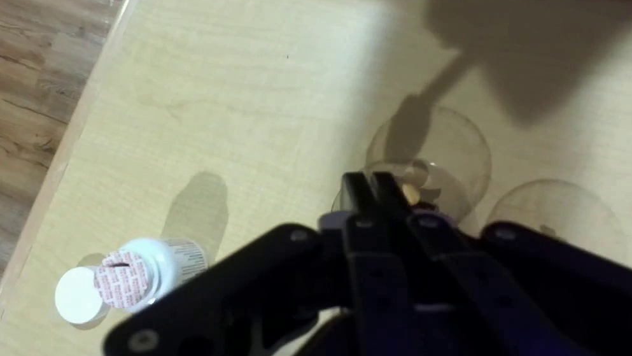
Relative to the camera, point (340, 109) sits at a depth of 37 cm.
From where the picture was taken, point (73, 328) is about 38 cm away.
Seen from the camera, of point (93, 321) and point (366, 323) the further one is point (93, 321).
Point (353, 267) sits 10 cm from the camera.
The range from the camera to point (449, 269) is 11 cm.
The distance from the camera to point (363, 162) comes out to 37 cm.
